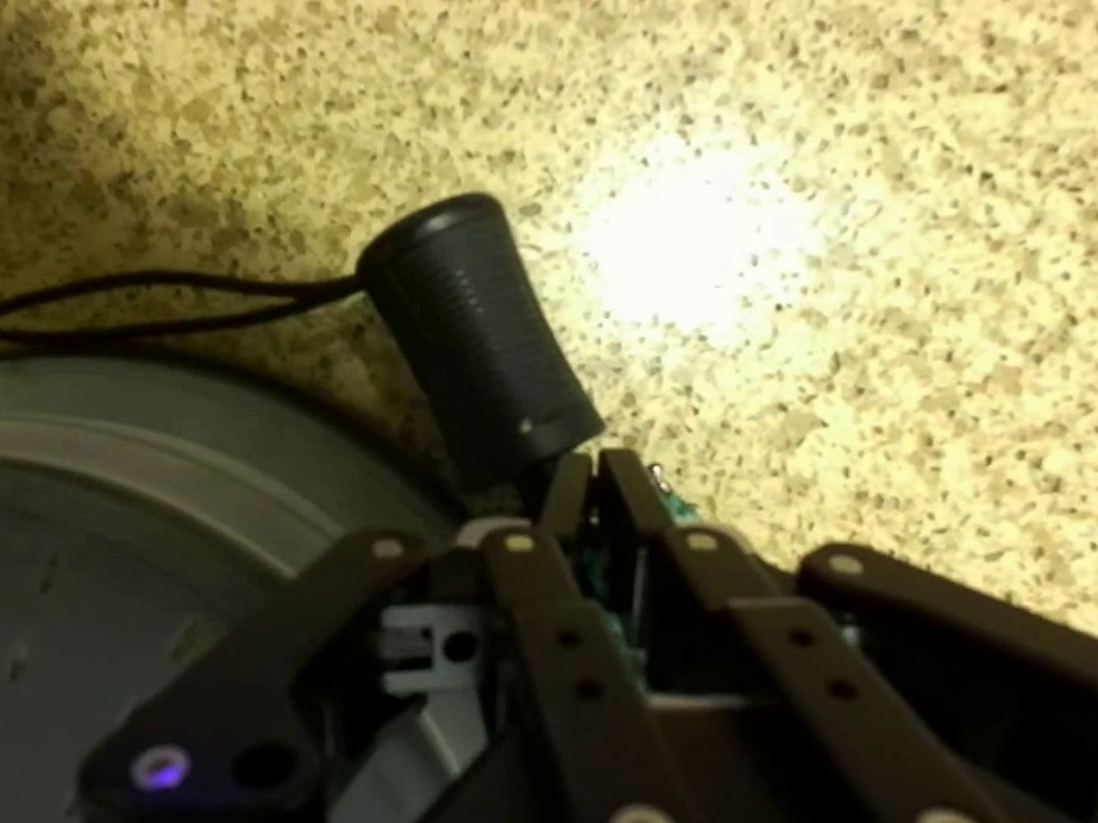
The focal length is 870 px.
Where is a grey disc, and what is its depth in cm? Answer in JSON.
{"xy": [14, 536], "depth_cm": 13.7}
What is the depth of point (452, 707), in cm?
12.3
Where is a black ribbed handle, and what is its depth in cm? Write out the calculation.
Position in the image: (443, 277)
Endpoints: (415, 214), (542, 460)
Size in the image = sqrt((542 - 415)^2 + (460 - 214)^2) = 277 px
Actual size: about 5.5 cm
Depth = focal length * actual size / size in the image = 870 * 5.5 / 277 = 17.3 cm
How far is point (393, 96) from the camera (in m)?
0.22
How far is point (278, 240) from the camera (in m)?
0.22
